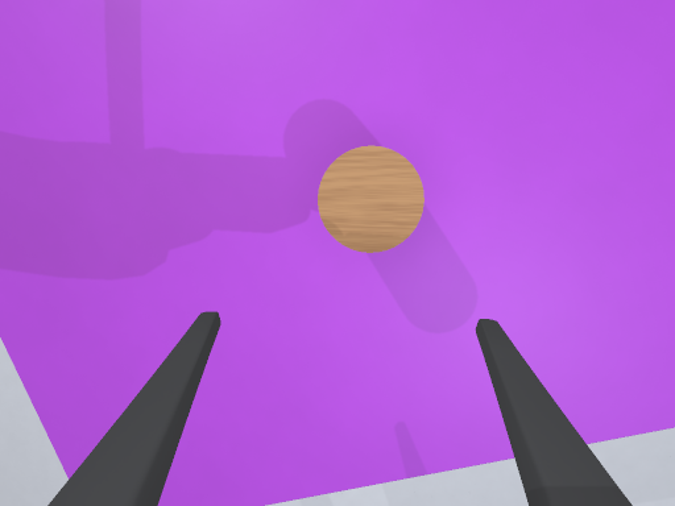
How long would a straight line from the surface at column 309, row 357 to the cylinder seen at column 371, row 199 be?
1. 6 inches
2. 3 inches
1
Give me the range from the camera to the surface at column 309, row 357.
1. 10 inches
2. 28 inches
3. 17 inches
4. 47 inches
1
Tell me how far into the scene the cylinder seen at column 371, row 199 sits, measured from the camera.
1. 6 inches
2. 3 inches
1
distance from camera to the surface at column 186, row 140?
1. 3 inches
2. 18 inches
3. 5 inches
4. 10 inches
4
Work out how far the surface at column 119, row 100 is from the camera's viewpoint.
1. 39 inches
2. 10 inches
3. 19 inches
2
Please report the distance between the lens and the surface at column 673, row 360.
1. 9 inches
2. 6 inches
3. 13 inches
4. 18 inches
1
